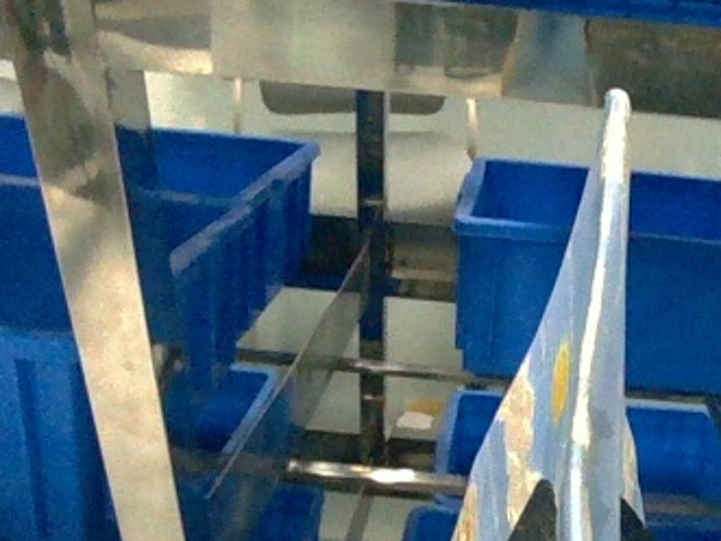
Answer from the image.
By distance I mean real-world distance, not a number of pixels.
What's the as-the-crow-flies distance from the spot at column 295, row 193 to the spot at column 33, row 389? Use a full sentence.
The direct distance between the spot at column 295, row 193 and the spot at column 33, row 389 works out to 0.562 meters.
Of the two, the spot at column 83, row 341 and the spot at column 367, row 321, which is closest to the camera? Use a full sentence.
Checking the spot at column 83, row 341 against the spot at column 367, row 321, the one with less depth is the spot at column 83, row 341.
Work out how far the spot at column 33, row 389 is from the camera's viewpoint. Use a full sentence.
The spot at column 33, row 389 lies at roughly 0.575 meters from the camera.
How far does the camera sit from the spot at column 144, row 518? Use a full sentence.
Seen from the camera, the spot at column 144, row 518 lies at a depth of 0.501 meters.
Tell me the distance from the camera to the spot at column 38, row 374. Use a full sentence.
From the viewpoint of this photo, the spot at column 38, row 374 is 0.571 meters away.
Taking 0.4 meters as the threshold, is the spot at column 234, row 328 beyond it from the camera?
Yes.
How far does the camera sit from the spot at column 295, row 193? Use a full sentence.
From the lens, the spot at column 295, row 193 is about 1.098 meters away.
